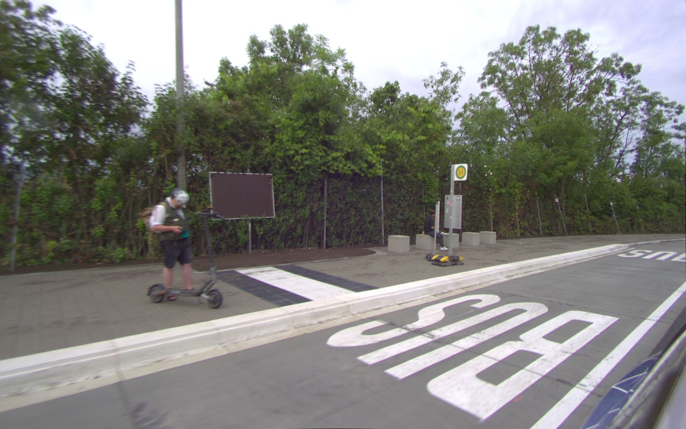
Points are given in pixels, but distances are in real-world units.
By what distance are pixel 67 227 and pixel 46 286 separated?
10.6 ft

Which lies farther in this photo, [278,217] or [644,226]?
[644,226]

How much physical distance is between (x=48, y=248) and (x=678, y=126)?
142ft

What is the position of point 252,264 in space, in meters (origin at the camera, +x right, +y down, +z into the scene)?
(-1.94, 1.18, 8.00)

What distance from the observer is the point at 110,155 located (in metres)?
10.1

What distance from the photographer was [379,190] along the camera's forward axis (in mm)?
13310

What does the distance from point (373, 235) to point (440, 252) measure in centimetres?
345

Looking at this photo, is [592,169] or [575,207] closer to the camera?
[575,207]

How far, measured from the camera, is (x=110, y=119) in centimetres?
886

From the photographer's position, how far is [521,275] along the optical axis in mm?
8492

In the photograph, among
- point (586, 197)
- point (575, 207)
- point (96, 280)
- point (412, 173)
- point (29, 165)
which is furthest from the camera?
point (586, 197)

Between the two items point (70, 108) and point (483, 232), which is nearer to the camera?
point (70, 108)

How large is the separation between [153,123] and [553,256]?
11.7m

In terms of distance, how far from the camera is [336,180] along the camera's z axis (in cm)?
1202

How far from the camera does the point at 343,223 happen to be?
12.3 metres

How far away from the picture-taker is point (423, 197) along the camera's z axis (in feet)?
48.3

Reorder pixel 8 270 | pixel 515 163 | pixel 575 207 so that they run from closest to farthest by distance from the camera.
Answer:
pixel 8 270 → pixel 515 163 → pixel 575 207

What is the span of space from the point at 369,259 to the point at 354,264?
936 millimetres

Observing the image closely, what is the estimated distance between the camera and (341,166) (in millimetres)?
11894

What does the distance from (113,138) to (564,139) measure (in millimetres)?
24570

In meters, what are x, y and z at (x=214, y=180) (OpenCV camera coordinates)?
(-3.35, -0.78, 9.56)

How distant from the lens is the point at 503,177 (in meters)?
17.9

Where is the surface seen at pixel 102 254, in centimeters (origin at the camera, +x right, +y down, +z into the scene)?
(-531, 95, 799)
